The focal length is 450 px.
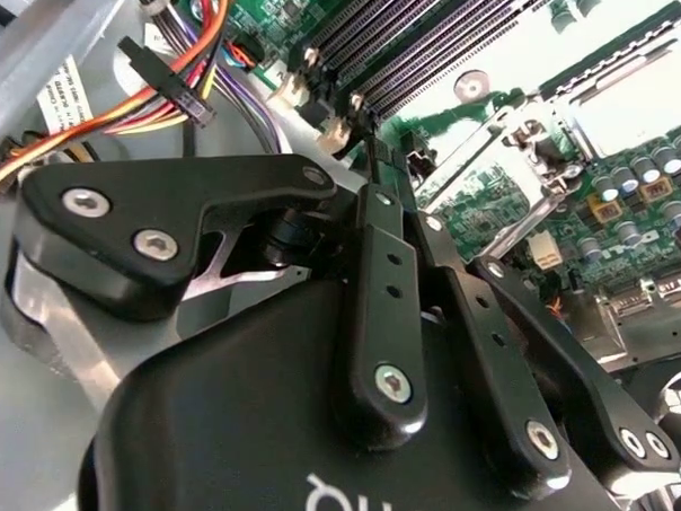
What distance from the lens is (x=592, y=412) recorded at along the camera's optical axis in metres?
0.096

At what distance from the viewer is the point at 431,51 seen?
0.429 ft

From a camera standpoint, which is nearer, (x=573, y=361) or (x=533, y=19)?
(x=573, y=361)

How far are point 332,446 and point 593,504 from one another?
0.051 meters

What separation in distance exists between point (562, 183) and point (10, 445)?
21.4 centimetres

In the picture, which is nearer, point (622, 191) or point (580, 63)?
point (580, 63)

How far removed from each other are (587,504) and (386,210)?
0.077 m

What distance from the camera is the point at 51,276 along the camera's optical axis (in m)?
0.072

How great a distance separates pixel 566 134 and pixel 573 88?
0.020 meters

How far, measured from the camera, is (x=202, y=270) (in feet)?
0.329

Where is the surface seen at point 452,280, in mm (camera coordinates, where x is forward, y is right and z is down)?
(104, 26, 6)

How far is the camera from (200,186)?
0.093 m

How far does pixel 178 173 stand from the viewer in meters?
0.093

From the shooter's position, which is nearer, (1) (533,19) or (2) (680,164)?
(1) (533,19)

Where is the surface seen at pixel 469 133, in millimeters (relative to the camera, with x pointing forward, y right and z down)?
(161, 47, -44)

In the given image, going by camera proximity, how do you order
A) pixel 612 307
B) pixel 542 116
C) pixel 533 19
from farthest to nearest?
pixel 612 307, pixel 542 116, pixel 533 19

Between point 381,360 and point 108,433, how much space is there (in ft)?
0.126

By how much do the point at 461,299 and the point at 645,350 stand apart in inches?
7.22

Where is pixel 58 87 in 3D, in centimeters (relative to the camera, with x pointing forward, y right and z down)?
(11.2, -7.1, -4.2)

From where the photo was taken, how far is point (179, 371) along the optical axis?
61mm

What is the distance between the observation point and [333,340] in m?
0.079

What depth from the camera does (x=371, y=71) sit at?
0.137 m

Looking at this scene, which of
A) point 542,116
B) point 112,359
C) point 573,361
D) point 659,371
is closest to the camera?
point 112,359
